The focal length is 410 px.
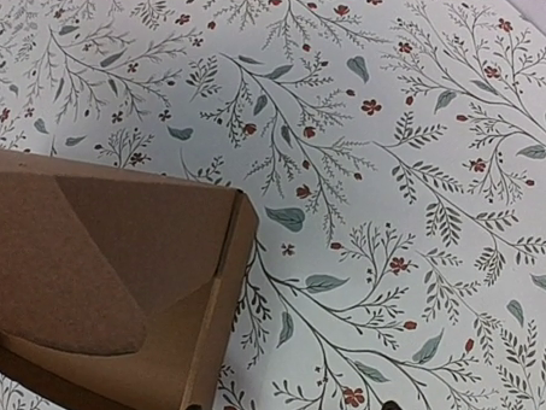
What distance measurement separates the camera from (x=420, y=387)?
0.272 metres

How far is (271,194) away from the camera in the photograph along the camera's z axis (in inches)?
13.38

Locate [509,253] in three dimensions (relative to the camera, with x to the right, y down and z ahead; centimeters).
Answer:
(19.1, 3.9, 29.3)

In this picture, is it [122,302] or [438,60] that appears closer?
[122,302]

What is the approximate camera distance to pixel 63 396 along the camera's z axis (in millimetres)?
269

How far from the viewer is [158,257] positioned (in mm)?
171

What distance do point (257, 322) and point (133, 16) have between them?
379 millimetres

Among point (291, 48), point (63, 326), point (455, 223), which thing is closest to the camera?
point (63, 326)

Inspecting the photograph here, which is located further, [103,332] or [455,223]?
[455,223]

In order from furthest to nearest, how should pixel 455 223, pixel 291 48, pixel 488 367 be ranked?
pixel 291 48 → pixel 455 223 → pixel 488 367

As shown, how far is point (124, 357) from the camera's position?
11.95 inches

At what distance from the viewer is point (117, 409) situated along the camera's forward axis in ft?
0.918

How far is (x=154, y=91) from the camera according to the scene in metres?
0.395

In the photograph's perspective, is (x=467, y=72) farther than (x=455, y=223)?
Yes

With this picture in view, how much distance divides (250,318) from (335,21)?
30.1cm

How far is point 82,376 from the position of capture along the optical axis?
0.980ft

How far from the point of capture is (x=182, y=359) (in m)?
0.299

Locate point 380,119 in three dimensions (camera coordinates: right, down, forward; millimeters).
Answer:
(94, -75, 348)

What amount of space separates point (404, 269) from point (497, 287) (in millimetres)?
79

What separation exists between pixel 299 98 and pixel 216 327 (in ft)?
0.704

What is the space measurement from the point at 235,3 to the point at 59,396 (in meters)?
0.423

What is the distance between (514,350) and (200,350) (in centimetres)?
23.5

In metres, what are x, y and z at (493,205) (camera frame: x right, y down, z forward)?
(0.183, 0.000, 0.308)
